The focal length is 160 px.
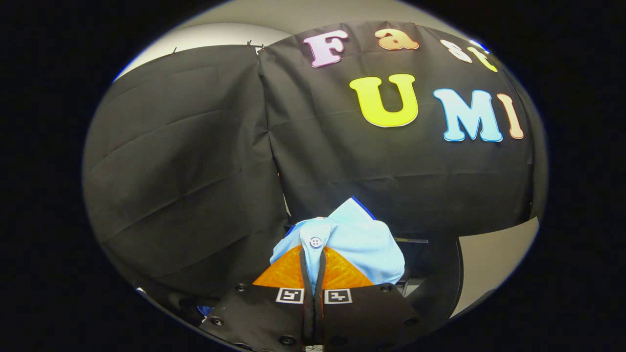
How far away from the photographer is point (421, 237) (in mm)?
736

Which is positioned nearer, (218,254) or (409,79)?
(409,79)

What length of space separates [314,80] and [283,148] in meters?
0.451

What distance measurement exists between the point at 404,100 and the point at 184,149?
39.61 inches

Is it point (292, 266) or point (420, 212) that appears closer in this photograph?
point (292, 266)

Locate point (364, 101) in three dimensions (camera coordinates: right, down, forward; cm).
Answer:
(22.6, -44.6, 65.2)

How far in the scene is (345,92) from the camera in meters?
0.661

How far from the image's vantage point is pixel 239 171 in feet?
2.276

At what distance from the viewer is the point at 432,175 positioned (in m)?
0.629

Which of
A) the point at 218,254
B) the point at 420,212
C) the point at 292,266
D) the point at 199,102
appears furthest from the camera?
the point at 420,212

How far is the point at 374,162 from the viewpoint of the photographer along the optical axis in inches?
28.95

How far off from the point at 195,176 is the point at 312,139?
59.0 cm

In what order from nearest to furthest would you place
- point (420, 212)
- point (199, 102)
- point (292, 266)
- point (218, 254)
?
1. point (292, 266)
2. point (199, 102)
3. point (218, 254)
4. point (420, 212)

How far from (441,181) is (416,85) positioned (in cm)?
54.3

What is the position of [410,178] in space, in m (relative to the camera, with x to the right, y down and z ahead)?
(0.452, -0.022, 0.686)

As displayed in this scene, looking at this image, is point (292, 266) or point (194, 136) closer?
point (292, 266)

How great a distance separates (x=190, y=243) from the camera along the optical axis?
505mm

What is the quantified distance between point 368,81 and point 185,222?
1.125 m

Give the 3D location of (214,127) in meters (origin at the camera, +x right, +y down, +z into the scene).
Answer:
(-0.470, -0.287, 0.580)

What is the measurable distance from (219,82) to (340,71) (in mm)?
623

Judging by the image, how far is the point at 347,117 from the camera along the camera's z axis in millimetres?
706

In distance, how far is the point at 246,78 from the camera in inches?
25.06

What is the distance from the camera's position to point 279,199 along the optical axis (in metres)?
0.848
